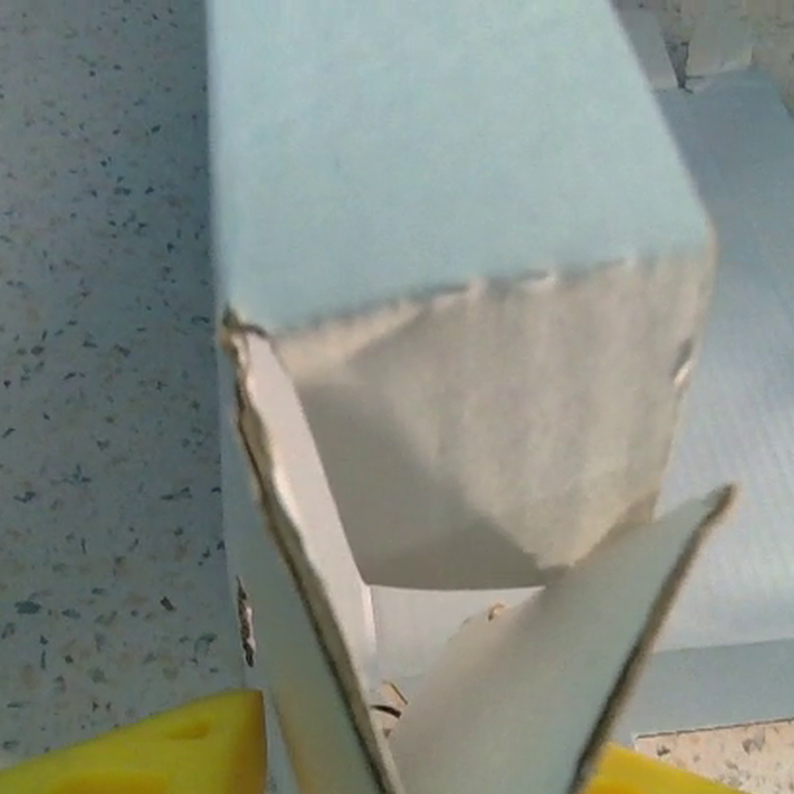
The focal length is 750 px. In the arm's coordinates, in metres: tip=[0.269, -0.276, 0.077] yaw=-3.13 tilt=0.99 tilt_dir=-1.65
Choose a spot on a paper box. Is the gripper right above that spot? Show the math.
Paper box: pixel (464, 241)
Going straight down, the gripper lands at: (307, 789)
Gap right in the image ~ -0.001 m
Gap up in the image ~ 0.018 m
Image right, in the arm's axes = (cos(yaw), sin(yaw)) = (cos(-3.13), sin(-3.13)) = (-1.000, -0.012)
Image up, in the arm's axes = (-sin(yaw), cos(yaw)) = (0.012, -1.000)
Move = gap right * image right + gap up * image up = -0.001 * (-1.000, -0.012) + 0.018 * (0.012, -1.000) = (0.001, -0.018) m
New position = tip + move = (0.269, -0.276) + (0.001, -0.018) = (0.270, -0.294) m
Distance to move = sqrt(0.001**2 + (-0.018)**2) = 0.018 m
Lined up (within 0.02 m)? 0.018 < 0.02, so yes
